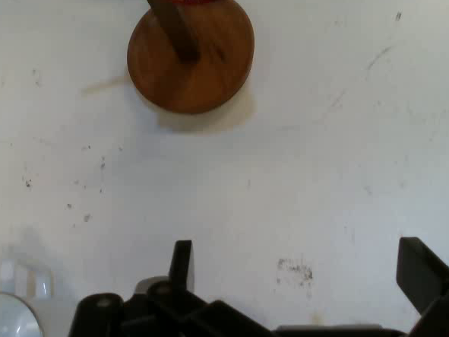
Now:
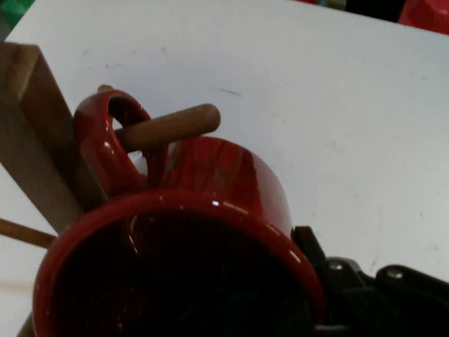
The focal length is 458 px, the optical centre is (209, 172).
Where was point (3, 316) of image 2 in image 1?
[98, 99]
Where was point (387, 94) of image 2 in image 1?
out of view
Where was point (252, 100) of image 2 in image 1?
out of view
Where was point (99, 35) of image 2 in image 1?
out of view
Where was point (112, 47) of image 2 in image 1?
out of view
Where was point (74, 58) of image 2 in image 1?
out of view
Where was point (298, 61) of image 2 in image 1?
out of view
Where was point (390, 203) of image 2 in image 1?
out of view
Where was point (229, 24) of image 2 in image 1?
out of view
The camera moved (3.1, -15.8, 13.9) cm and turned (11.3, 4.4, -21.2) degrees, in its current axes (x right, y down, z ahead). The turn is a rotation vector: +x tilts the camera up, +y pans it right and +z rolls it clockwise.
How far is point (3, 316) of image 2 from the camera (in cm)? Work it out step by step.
In image 1: (98, 99)
Lens distortion: small
With the camera's turn undone = (98, 99) rotated by (-11.3, -4.4, 21.2) degrees = (81, 146)
Shift in y = 146 - 316 = -170 px
Pixels from centre = 146 - 172 = -26 px
Depth = (focal length × move down - pixels from centre × move ahead) / shift = (458 × (-15.8) - (-26) × 13.9) / (-170) = (-7236.4 - (-361.4)) / (-170) = -6875 / (-170) = 40.4 cm
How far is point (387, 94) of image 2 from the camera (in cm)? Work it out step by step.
In image 1: out of view, so can't triangulate
Estimated depth ≈ 52.8 cm
